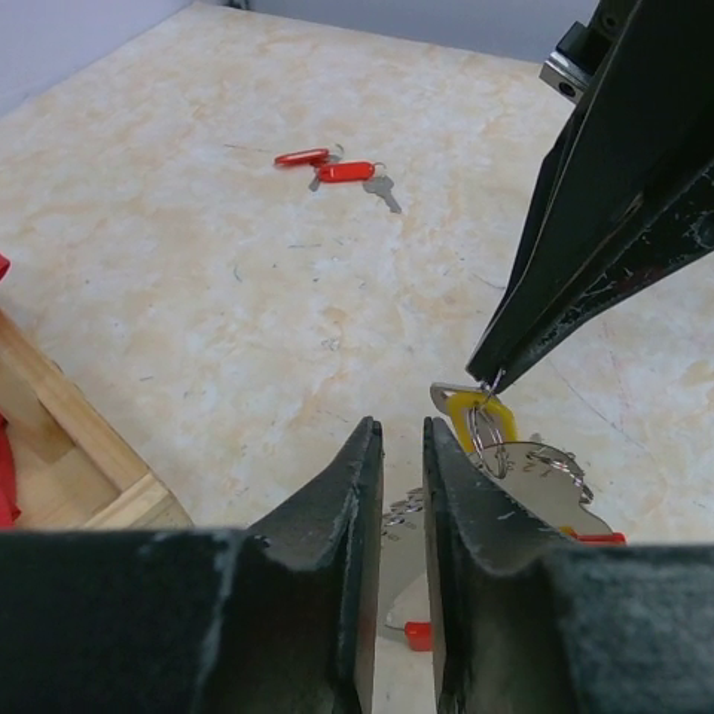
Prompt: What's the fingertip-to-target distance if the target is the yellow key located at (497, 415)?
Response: 0.042 metres.

